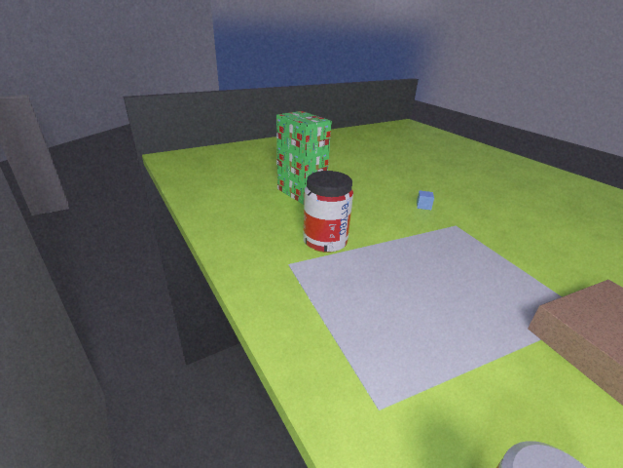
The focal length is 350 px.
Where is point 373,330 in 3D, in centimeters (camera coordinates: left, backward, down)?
(-7.6, -43.2, 11.8)

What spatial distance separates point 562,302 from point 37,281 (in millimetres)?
1028

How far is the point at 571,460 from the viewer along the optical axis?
0.185 meters

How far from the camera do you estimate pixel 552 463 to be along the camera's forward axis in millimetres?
184

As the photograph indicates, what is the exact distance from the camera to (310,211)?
53.5 centimetres

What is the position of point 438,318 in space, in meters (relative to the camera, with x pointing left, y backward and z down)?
(-0.165, -0.453, 0.109)

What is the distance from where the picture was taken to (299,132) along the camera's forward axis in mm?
646

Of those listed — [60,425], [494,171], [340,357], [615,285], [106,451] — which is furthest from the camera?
[106,451]

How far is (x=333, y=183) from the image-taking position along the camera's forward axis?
1.702 feet

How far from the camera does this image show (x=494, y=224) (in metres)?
0.673

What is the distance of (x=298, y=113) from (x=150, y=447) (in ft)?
3.625

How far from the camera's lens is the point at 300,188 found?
2.298 ft

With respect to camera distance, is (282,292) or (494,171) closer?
(282,292)

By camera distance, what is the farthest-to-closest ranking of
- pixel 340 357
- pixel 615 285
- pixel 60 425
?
pixel 60 425 → pixel 615 285 → pixel 340 357

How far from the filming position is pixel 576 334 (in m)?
0.387

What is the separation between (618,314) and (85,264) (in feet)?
6.981

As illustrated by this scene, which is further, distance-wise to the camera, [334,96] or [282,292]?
[334,96]

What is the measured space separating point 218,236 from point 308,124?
25.6cm

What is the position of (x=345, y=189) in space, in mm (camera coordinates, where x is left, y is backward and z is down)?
(-49, -514, -65)

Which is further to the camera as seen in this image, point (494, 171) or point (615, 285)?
point (494, 171)

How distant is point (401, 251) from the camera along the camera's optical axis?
0.581m

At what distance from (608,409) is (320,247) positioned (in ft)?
1.263

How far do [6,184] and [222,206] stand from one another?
0.531 m
